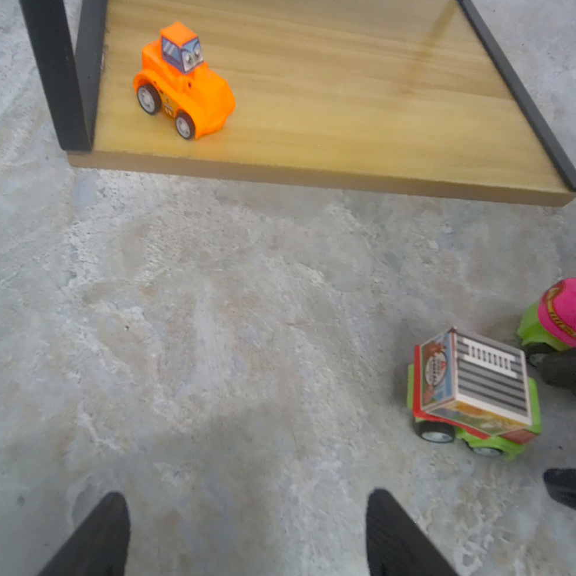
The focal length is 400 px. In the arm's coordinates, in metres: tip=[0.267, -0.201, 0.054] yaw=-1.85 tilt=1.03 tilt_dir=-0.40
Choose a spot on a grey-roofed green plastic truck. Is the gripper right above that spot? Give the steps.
Grey-roofed green plastic truck: at (480, 388)
Where the gripper would land: (218, 521)
Gap right in the picture ≈ 0.083 m
Gap up in the picture ≈ 0.034 m
Picture right, in the arm's axes = (cos(yaw), sin(yaw)) = (cos(-1.85), sin(-1.85)) = (-0.276, -0.961)
Picture up, in the arm's axes = (-sin(yaw), cos(yaw)) = (0.961, -0.276)
Move = gap right × picture right + gap up × picture up = 0.083 × (-0.276, -0.961) + 0.034 × (0.961, -0.276) = (0.010, -0.089) m
Goal = tip + move = (0.267, -0.201) + (0.010, -0.089) = (0.277, -0.290) m
Length of the move = √(0.010² + (-0.089)²) = 0.090 m
Lined up (within 0.02 m)? 0.090 ≥ 0.02, so no
